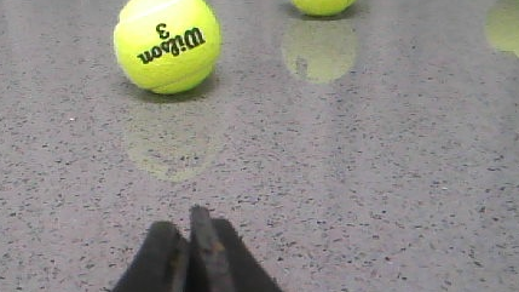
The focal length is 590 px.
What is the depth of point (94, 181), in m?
0.295
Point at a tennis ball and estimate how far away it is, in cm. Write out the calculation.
Position in the image: (168, 39)
Opposite edges: (117, 23), (218, 57)
Apparent size = √((218 − 117)² + (57 − 23)²) = 107 px
True size ≈ 6.7 cm
Distance from the camera = focal length × true size ÷ apparent size = 590 × 6.7 ÷ 107 = 36.9 cm
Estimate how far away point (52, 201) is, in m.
0.279
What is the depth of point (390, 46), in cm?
45.6
